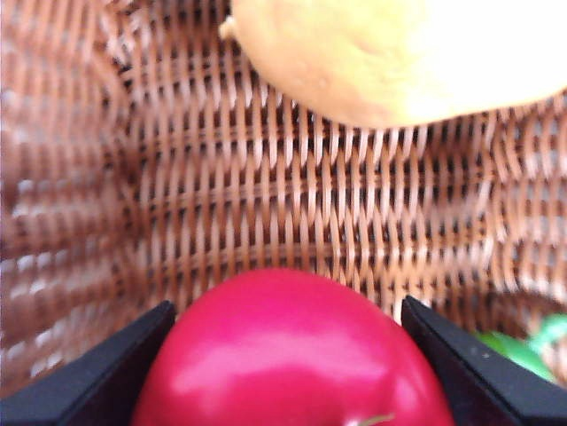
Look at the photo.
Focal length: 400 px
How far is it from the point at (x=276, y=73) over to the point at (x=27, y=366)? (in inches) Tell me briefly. Approximately 4.1 in.
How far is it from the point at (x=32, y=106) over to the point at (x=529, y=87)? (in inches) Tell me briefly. Approximately 5.1 in.
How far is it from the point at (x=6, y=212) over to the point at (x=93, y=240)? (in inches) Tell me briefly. Approximately 1.1 in.
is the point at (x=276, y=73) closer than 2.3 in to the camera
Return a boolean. false
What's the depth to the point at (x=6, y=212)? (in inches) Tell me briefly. Estimated at 4.1 in.
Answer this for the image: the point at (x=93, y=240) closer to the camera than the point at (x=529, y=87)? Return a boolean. false
